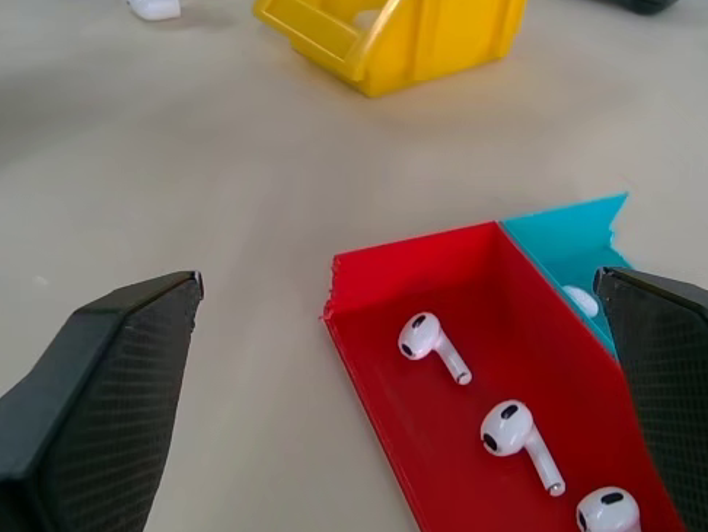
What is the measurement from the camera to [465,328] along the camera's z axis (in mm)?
252

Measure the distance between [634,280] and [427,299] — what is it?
172 mm

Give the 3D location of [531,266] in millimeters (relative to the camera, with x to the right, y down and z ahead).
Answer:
(73, 0, 235)

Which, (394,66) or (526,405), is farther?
(394,66)

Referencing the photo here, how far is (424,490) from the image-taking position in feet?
0.67

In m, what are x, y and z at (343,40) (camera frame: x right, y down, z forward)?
(-0.007, -0.147, 0.368)

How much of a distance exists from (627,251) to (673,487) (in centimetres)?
25.8

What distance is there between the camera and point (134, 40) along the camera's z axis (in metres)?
0.45

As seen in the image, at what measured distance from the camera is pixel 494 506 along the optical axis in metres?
0.20

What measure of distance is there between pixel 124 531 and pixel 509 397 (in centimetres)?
18.3

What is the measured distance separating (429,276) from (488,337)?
37mm

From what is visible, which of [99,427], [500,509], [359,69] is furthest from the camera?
[359,69]

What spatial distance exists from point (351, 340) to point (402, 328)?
23 millimetres

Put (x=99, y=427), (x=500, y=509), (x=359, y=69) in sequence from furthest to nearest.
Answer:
(x=359, y=69), (x=500, y=509), (x=99, y=427)

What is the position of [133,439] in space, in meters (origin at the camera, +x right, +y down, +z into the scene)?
(-0.028, 0.022, 0.075)

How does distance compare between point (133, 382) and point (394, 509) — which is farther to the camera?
point (394, 509)

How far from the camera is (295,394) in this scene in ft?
0.77

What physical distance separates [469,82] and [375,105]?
94 millimetres

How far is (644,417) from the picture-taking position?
8.6 cm

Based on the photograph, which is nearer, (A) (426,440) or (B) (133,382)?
(B) (133,382)

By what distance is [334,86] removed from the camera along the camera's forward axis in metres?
0.42

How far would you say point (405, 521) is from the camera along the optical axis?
202mm

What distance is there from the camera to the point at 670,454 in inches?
3.10
